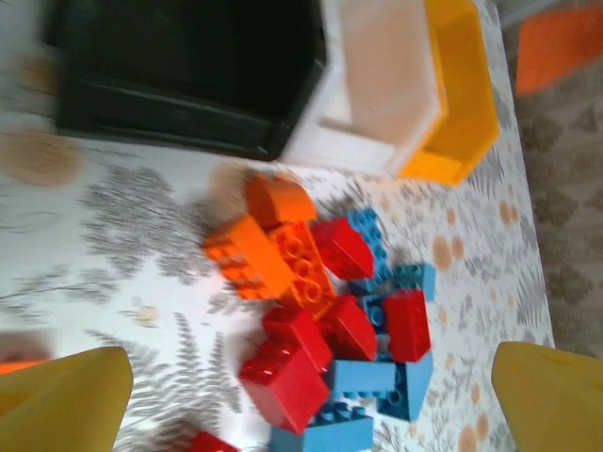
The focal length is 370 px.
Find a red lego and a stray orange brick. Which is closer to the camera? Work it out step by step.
Red lego: pixel (407, 327), depth: about 26.7 cm
Stray orange brick: pixel (250, 263), depth: about 20.0 cm
Comparison: 20.0 < 26.7
Closer: stray orange brick
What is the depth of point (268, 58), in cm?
22.0
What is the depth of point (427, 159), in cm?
32.3
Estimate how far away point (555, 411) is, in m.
0.07
